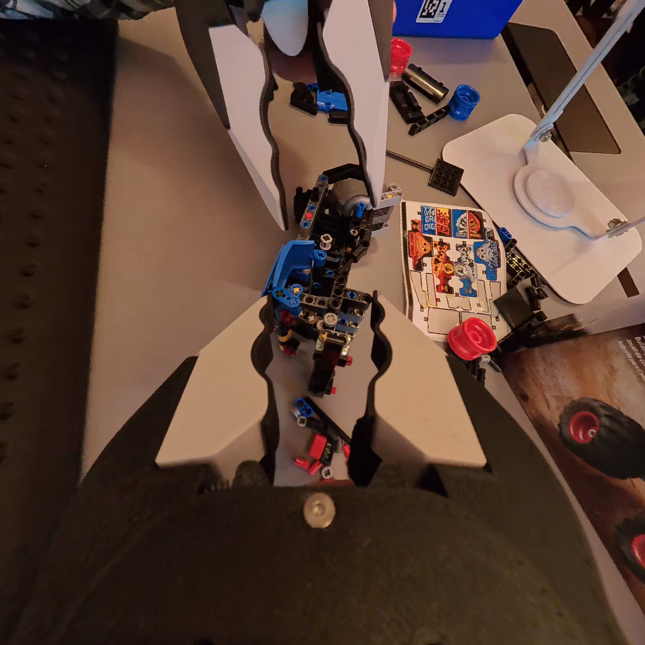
From the blue hub at (462, 101) to pixel (208, 89) it is 0.305 m.
The z-distance from the camera to the blue hub at (462, 101) is 0.310 m.
The sticker sheet at (454, 268) appears at a camera distance of 0.262 m.
Seen from the camera, the red wheel hub at (471, 337) lies at a depth of 0.227 m.
The direct distance between the sticker sheet at (454, 268) and pixel (19, 149) works out to 0.361 m.
Behind pixel (41, 549), at a greater camera distance, sits pixel (307, 97), by 0.143 m.
The distance from the camera to pixel (206, 8) is 0.129 m.
The nearer to the camera, of pixel (19, 149) and pixel (378, 75), is pixel (378, 75).
